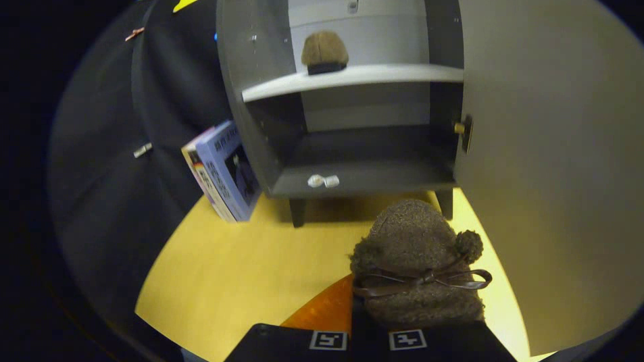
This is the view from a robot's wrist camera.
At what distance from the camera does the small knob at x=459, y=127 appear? roughly 28.0 cm
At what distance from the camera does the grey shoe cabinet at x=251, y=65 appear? roughly 32.8 cm
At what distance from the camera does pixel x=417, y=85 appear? roughly 49.6 cm
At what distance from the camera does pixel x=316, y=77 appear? roughly 31.9 cm
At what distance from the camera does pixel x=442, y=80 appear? roughly 25.8 cm
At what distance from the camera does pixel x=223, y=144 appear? roughly 48.9 cm
